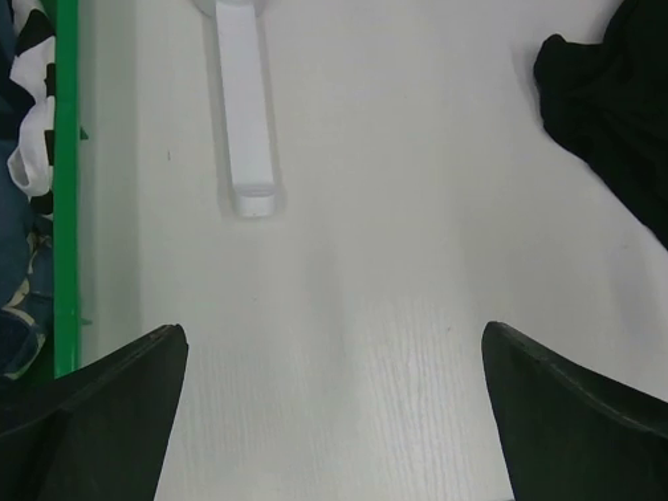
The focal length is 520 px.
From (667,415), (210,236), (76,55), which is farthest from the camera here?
(210,236)

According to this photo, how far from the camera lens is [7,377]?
277mm

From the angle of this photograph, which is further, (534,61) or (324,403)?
(534,61)

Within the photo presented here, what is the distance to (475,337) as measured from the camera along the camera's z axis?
38.6 cm

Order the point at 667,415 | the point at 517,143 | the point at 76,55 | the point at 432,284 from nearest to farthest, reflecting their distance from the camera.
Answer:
the point at 667,415 < the point at 76,55 < the point at 432,284 < the point at 517,143

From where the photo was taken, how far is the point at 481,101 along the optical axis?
17.07 inches

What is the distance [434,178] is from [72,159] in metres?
0.254

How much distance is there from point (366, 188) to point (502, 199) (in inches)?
4.49

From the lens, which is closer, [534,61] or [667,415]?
[667,415]

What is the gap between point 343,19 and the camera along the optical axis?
1.383 feet

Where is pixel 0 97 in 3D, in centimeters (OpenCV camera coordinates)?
(-19.0, -8.7, 29.4)

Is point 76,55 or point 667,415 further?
point 76,55

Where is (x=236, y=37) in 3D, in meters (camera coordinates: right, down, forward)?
(-0.070, -0.153, 0.376)

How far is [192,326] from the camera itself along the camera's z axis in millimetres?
344

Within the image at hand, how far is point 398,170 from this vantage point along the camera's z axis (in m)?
0.402

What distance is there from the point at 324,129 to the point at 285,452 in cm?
23.5

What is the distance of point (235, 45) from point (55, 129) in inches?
5.69

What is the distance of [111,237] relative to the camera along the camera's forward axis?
1.132 feet

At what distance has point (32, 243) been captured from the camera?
294 mm

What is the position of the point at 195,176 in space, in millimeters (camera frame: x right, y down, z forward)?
(-98, -52, 366)

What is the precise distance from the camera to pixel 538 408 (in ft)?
0.354

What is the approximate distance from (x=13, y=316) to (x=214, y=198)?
0.146 meters

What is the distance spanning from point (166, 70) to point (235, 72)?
53 mm
